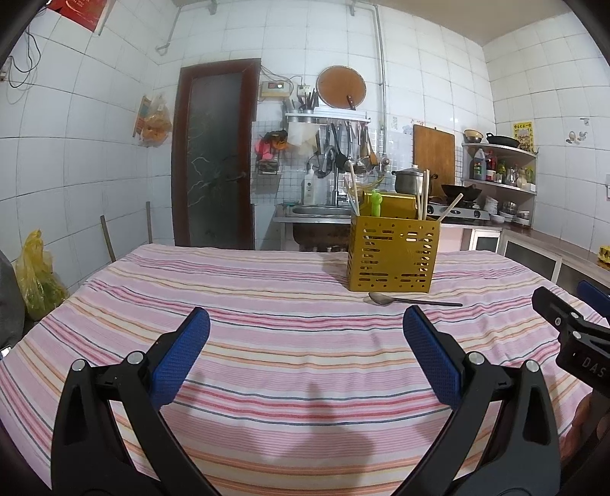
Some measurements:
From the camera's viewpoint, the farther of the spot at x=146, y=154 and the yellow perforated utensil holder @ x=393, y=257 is the spot at x=146, y=154.
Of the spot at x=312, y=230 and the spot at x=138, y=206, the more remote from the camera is the spot at x=138, y=206.
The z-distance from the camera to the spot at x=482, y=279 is 40.3 centimeters.
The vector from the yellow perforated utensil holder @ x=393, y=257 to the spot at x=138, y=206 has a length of 179.3 centimeters.
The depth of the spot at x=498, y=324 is 25.2 centimeters.
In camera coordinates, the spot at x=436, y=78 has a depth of 145.5 centimeters.
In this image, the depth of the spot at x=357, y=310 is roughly 32.2 centimeters.
